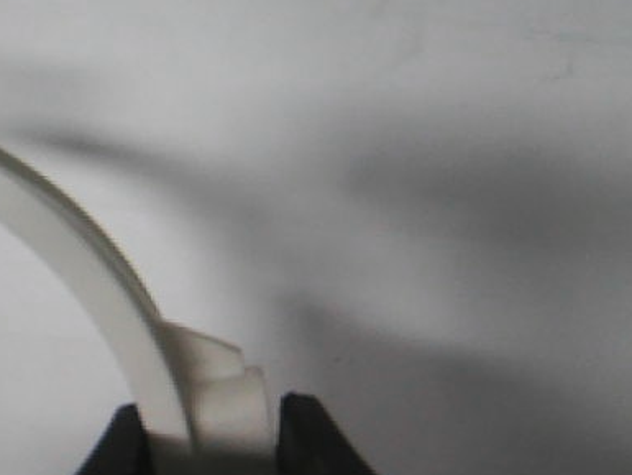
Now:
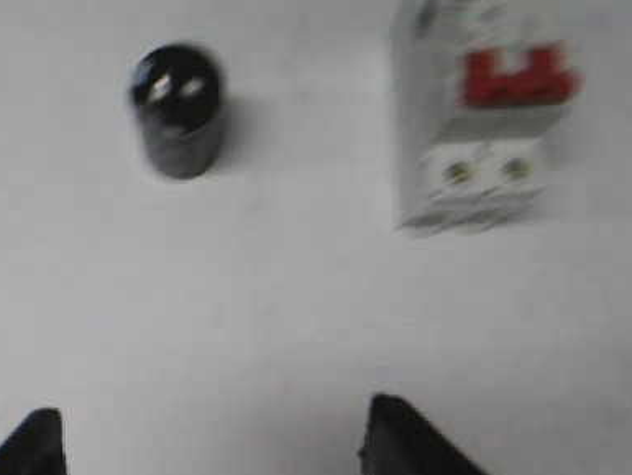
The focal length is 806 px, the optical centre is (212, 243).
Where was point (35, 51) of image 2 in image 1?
out of view
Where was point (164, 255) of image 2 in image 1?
out of view
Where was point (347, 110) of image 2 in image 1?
out of view
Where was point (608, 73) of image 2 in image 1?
out of view
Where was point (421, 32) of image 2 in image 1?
out of view
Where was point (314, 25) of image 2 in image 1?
out of view
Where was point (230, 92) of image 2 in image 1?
out of view
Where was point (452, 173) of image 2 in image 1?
out of view
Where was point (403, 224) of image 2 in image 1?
out of view
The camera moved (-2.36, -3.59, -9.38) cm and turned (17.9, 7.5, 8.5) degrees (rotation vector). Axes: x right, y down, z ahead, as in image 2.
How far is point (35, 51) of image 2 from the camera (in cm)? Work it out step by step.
Match in image 1: out of view, so can't triangulate
Depth by eye ~ 30.5 cm
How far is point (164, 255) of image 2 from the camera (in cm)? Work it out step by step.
Match in image 1: out of view, so can't triangulate
Depth by eye ~ 28.6 cm
